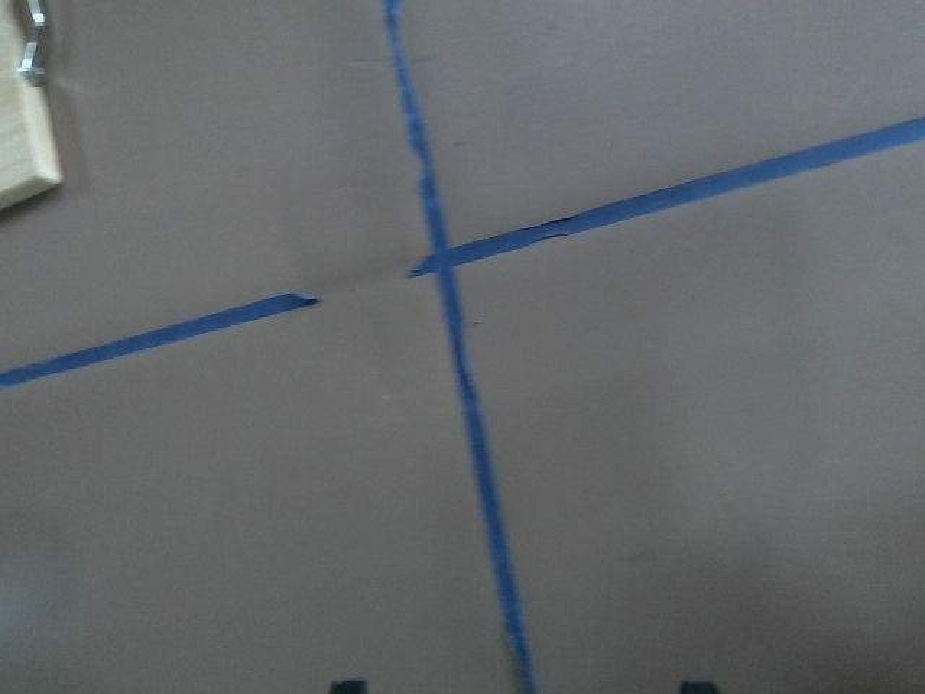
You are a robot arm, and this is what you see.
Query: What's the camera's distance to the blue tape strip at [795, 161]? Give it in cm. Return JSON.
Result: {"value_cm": 31.8}
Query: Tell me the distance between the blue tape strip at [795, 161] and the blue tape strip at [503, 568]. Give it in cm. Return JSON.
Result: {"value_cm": 24.9}
